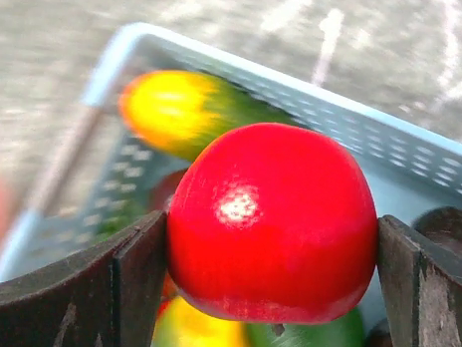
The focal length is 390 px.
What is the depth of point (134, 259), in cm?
10.3
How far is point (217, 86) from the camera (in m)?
0.25
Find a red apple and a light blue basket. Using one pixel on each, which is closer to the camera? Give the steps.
Red apple: pixel (273, 222), depth: about 11.6 cm
Light blue basket: pixel (418, 172), depth: about 24.5 cm
Comparison: 11.6 < 24.5
Closer to the camera: red apple
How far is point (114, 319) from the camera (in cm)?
9.0
